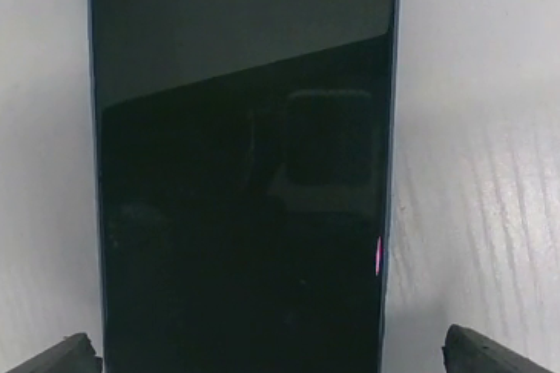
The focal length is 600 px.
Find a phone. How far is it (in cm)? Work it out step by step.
Location: (246, 8)
Endpoints: (98, 170), (388, 170)
Apparent size = 388 - 98 = 290 px
Actual size: about 7.0 cm
Distance = focal length * actual size / apparent size = 600 * 7.0 / 290 = 14.5 cm
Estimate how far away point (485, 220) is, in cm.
15.0
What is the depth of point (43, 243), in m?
0.160
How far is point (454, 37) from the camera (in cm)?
14.0
